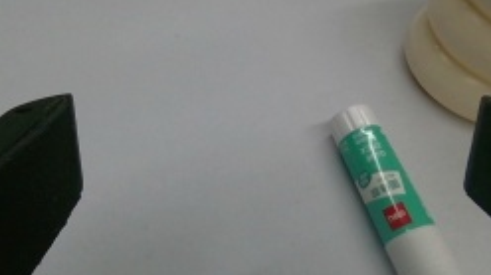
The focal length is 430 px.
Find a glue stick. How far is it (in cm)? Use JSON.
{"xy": [394, 200], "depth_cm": 20.2}
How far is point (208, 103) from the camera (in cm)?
24.7
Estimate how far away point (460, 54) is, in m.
0.243
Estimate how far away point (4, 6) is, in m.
0.266
